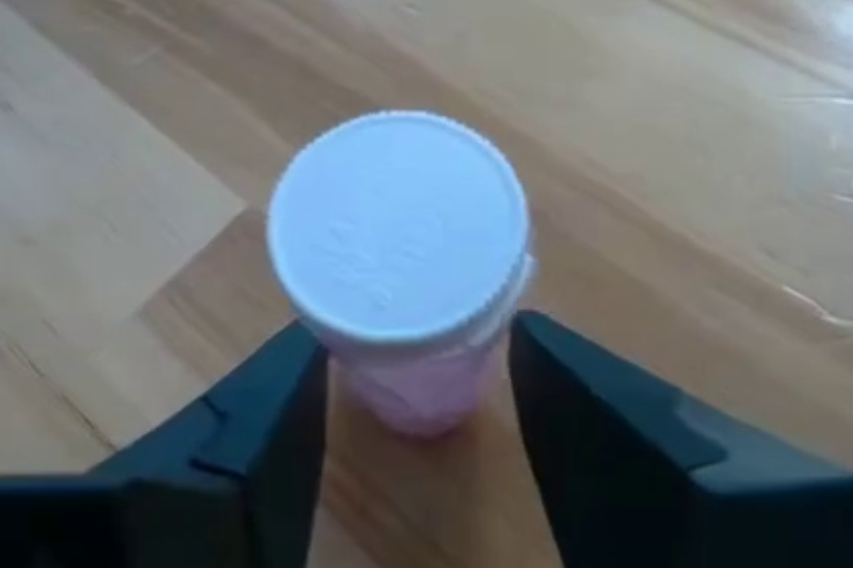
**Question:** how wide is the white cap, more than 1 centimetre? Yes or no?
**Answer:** yes

